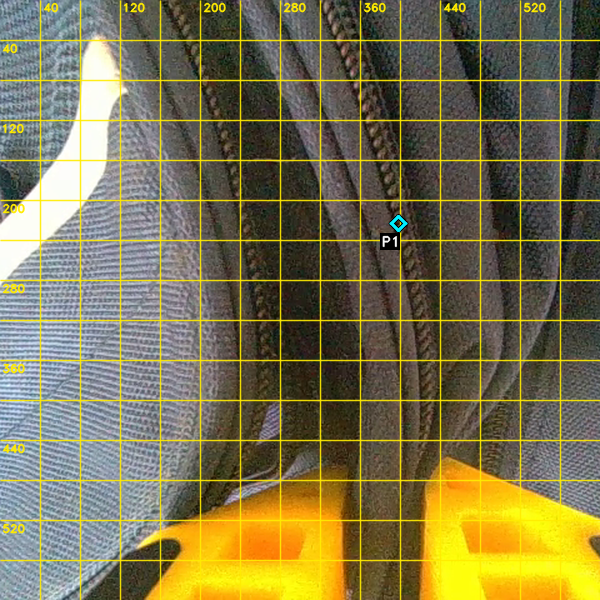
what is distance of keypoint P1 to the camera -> ~7 centimetres
